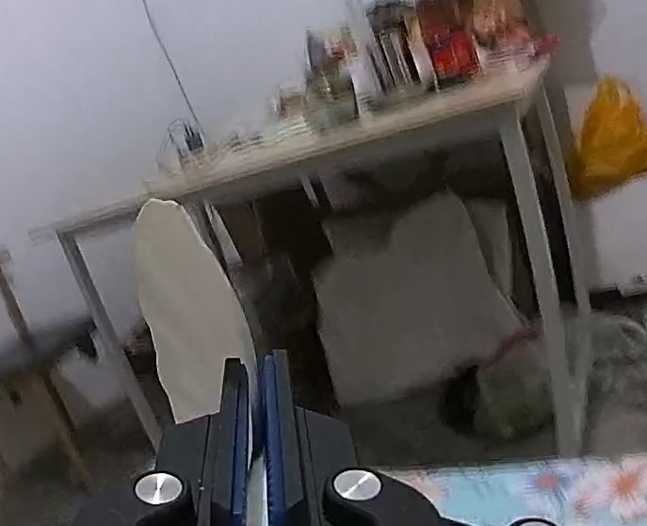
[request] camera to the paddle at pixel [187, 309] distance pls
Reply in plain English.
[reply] Estimated at 13 centimetres.
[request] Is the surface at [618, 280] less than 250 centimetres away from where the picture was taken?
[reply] yes
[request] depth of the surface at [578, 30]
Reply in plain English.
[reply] That's 176 centimetres.
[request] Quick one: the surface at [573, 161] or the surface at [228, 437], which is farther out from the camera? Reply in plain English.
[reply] The surface at [573, 161] is deeper.
